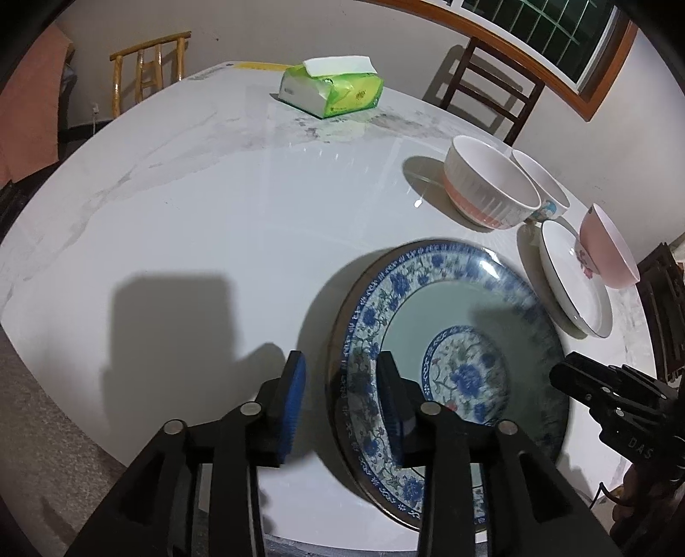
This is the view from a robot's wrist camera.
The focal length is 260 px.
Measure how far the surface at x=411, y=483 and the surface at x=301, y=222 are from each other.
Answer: around 19.1 cm
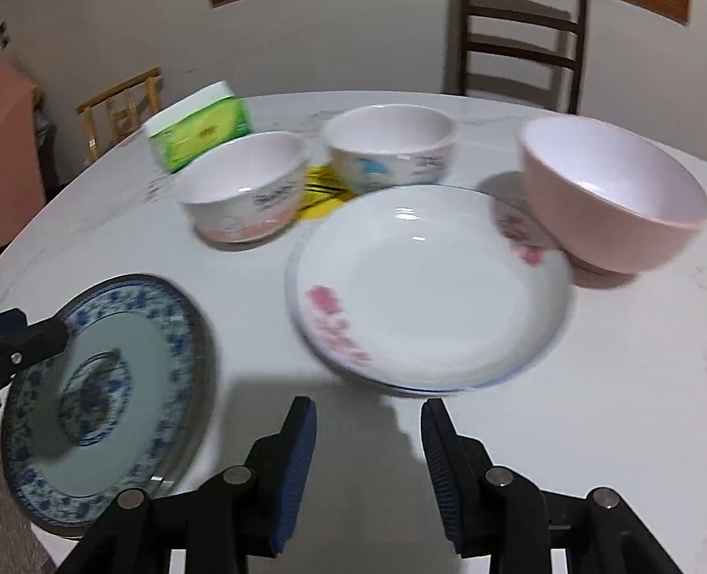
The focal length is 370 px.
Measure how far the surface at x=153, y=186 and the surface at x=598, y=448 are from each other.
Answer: around 53.9 cm
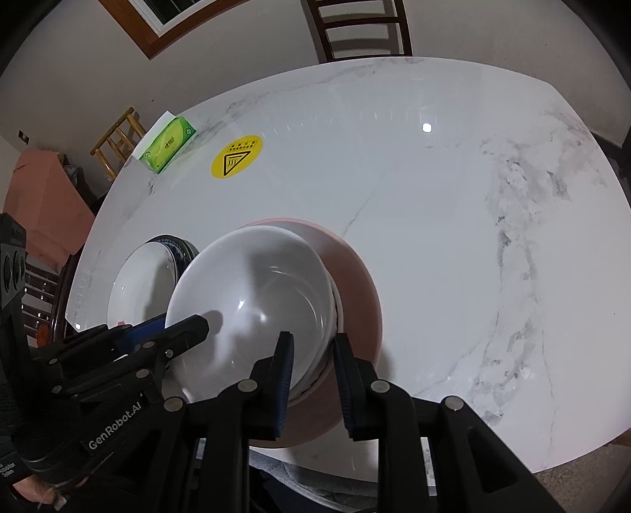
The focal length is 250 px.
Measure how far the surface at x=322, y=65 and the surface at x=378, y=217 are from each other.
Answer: around 46.7 cm
